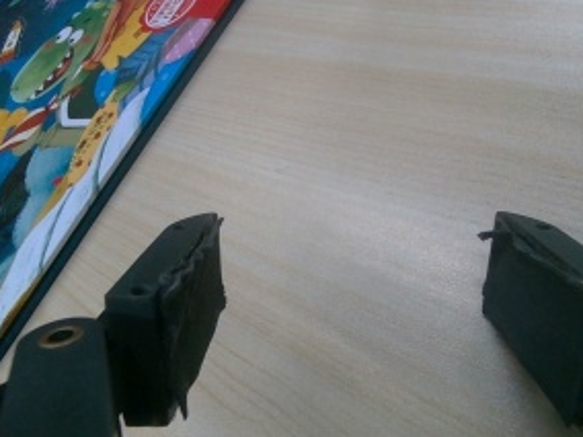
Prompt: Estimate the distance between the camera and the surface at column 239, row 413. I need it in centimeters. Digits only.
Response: 12.1

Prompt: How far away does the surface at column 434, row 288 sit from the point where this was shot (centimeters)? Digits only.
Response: 11.4

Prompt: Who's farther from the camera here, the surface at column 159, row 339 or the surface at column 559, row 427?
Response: surface at column 559, row 427

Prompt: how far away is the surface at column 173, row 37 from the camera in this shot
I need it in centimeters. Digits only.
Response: 21.8

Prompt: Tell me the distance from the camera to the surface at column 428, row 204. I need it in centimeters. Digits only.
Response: 12.6

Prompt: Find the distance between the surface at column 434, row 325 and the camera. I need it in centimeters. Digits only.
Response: 11.0

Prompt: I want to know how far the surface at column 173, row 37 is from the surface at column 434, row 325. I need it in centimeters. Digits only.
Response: 18.3

